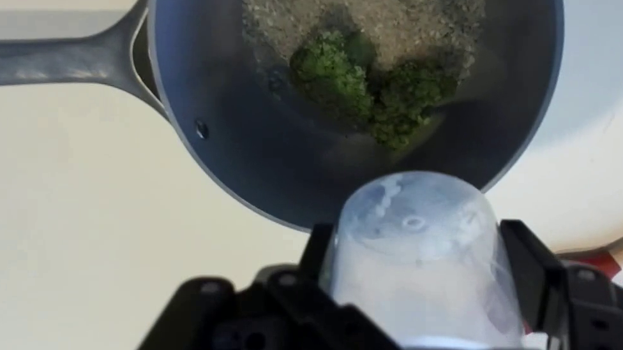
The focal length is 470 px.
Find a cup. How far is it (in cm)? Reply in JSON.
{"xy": [426, 271], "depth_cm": 13.1}
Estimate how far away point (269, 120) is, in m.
0.340
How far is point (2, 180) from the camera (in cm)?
44.4
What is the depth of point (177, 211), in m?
0.433
